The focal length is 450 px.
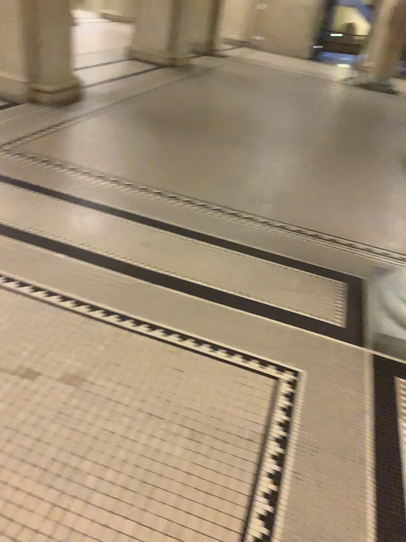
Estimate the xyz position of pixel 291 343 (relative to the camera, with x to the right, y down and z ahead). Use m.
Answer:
(0.44, 0.38, 2.22)

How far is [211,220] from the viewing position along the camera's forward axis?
3260mm

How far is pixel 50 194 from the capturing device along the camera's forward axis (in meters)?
3.24

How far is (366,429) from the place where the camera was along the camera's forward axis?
183 centimetres

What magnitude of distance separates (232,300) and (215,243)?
628 mm

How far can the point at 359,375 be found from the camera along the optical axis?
6.91 feet

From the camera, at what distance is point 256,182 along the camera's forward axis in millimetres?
4055

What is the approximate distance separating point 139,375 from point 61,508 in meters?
0.62

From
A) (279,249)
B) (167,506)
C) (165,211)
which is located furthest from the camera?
(165,211)

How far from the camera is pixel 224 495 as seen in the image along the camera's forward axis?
150 centimetres

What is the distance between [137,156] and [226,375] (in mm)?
2705

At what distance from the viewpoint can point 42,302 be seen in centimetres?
220

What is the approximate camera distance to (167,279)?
2.53 metres

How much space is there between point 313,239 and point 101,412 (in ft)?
6.84

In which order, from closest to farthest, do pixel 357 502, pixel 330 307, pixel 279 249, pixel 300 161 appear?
pixel 357 502
pixel 330 307
pixel 279 249
pixel 300 161

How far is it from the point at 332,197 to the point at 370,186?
704mm

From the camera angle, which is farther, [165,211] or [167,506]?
[165,211]

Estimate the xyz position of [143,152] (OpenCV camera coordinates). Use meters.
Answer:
(-0.55, -1.06, 4.25)

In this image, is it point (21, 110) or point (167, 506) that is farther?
point (21, 110)

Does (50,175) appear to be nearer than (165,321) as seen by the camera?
No

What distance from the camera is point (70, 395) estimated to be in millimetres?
1744

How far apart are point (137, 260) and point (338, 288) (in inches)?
48.2

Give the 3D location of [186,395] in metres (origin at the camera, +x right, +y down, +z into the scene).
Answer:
(-0.07, 0.54, 1.85)
